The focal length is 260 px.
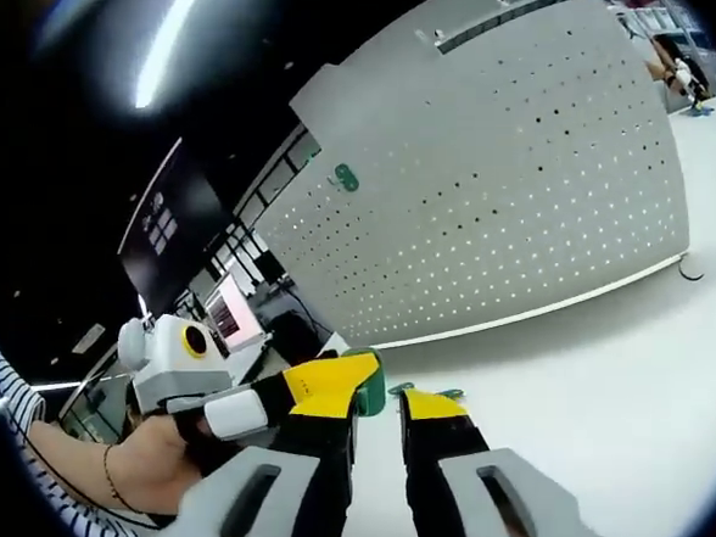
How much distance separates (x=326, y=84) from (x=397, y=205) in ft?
10.10

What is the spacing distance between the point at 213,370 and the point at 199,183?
2.064 feet

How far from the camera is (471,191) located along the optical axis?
0.924ft

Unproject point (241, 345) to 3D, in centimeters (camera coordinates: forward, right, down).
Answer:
(85.4, -43.2, 28.1)

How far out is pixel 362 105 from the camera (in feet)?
8.29

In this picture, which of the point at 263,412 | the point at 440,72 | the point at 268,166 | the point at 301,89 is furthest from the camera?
the point at 268,166

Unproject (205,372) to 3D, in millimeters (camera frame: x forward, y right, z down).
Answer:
(152, -112, 74)

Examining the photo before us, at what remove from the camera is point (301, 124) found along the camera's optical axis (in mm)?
3523

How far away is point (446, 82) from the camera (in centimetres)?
22.1

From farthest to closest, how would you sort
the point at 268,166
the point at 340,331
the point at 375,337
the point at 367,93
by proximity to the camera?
the point at 268,166
the point at 367,93
the point at 340,331
the point at 375,337

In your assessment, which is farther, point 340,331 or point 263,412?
point 340,331

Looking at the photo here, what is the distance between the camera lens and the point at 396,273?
40.9 centimetres

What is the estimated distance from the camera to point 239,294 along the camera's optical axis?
75.3 centimetres

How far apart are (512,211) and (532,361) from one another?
0.642ft

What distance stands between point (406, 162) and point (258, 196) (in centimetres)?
496.0

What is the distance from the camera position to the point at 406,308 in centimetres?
44.1

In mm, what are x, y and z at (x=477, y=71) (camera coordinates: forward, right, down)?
(196, 126, -216)

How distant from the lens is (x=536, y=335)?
11.46 inches

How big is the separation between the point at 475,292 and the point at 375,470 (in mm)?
296

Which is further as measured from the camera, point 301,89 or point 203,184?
point 301,89

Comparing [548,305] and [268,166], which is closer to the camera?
[548,305]

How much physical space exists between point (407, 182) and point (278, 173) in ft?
14.71

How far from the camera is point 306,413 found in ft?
0.24
